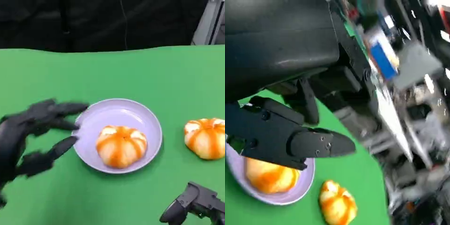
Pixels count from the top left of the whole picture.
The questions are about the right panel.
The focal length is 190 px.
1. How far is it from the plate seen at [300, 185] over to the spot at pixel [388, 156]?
2.68 meters
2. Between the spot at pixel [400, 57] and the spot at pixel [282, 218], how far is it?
1.64 meters
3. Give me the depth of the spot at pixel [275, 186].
0.30 meters
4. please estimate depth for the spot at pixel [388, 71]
1.18 meters
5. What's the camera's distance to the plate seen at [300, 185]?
0.37 meters
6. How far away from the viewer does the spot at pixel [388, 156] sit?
2.84 meters
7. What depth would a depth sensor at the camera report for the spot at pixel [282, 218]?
0.32 meters
